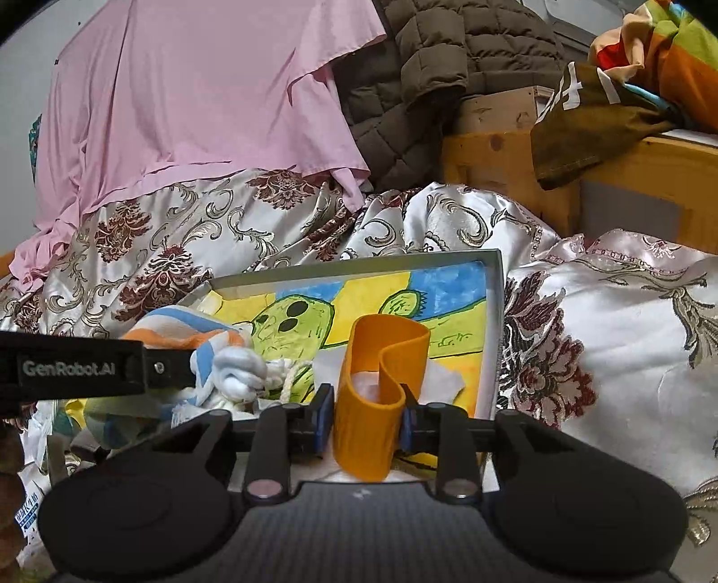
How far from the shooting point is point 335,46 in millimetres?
541

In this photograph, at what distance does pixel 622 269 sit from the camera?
183mm

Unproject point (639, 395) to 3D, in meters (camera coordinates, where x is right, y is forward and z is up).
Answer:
(0.130, 0.113, -0.039)

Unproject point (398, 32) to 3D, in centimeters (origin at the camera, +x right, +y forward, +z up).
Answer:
(6.8, 47.8, 54.7)

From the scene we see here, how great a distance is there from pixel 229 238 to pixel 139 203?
0.981 feet

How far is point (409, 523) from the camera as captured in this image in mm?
47

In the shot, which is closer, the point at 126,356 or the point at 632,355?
the point at 126,356

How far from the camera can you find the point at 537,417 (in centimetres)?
16.4

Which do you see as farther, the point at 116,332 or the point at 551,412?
the point at 116,332

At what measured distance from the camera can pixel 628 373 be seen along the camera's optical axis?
122 millimetres

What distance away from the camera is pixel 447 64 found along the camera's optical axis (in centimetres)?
40.5

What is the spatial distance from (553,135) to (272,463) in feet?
1.275

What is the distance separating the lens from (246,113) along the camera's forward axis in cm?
80.4

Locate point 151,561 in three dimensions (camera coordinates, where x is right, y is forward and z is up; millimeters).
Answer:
(-31, 31, -37)

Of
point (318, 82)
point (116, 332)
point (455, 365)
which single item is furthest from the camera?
point (318, 82)

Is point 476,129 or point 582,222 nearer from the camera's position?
point 582,222

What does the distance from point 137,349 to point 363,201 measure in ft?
1.831

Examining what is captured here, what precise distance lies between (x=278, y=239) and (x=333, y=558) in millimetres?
523

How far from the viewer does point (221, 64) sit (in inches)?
28.65

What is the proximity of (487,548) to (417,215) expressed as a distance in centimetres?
43.4

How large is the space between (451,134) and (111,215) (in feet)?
2.418

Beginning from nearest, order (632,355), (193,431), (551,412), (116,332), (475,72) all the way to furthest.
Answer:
(193,431) < (632,355) < (551,412) < (116,332) < (475,72)

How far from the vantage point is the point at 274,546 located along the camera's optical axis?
41 mm
